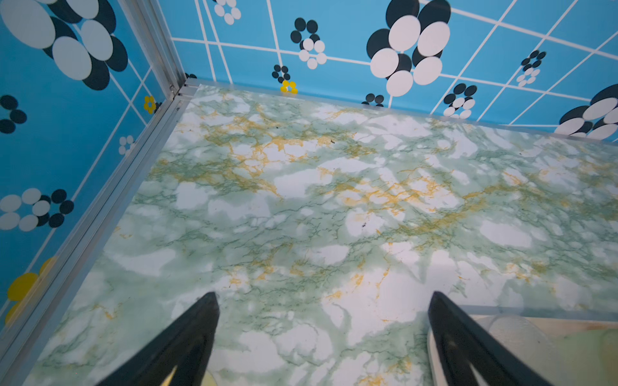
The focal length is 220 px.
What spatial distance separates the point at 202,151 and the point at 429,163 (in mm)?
392

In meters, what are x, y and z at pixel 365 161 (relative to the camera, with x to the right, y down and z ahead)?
(0.076, -0.029, 0.380)

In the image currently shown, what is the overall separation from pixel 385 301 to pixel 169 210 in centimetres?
29.9

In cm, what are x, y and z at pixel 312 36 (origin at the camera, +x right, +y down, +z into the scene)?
(-1.8, -24.7, 40.0)

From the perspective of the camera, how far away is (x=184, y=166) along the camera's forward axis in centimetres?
32.5

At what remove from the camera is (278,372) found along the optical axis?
21.5cm

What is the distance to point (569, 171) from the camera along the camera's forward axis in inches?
17.32

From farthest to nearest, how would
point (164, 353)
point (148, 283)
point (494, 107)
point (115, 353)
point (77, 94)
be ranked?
point (494, 107) > point (77, 94) > point (148, 283) > point (115, 353) > point (164, 353)

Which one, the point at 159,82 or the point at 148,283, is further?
the point at 159,82

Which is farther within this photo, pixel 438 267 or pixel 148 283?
pixel 438 267

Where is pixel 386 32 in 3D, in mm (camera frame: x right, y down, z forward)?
(116, -249, 393)

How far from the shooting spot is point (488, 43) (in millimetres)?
401

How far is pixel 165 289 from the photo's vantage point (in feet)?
0.786

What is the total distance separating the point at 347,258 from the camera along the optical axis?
285 millimetres

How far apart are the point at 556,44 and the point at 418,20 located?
27.1 centimetres

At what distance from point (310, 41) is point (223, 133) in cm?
22.4

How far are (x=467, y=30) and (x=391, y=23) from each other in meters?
0.138

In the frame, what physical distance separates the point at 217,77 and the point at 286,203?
1.065 ft

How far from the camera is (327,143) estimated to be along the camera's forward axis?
15.39 inches

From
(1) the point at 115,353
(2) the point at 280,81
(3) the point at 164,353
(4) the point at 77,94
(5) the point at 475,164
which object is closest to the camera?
(3) the point at 164,353

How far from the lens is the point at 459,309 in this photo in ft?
0.254

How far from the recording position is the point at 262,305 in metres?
0.244

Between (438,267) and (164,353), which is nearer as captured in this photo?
(164,353)
